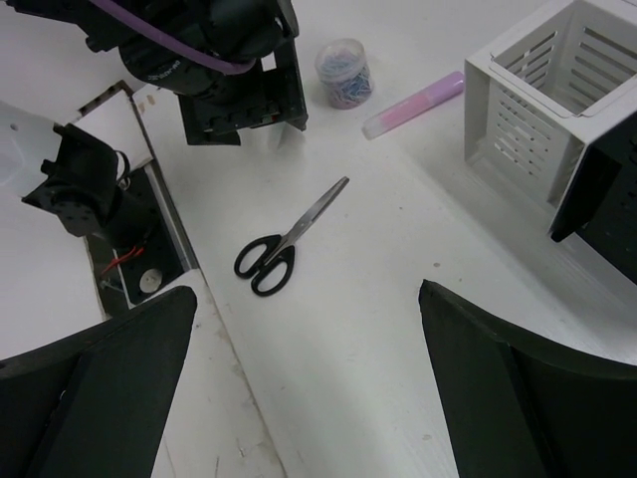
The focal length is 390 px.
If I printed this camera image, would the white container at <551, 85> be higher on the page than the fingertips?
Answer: Yes.
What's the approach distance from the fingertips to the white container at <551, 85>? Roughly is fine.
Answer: Looks like 0.24 meters.
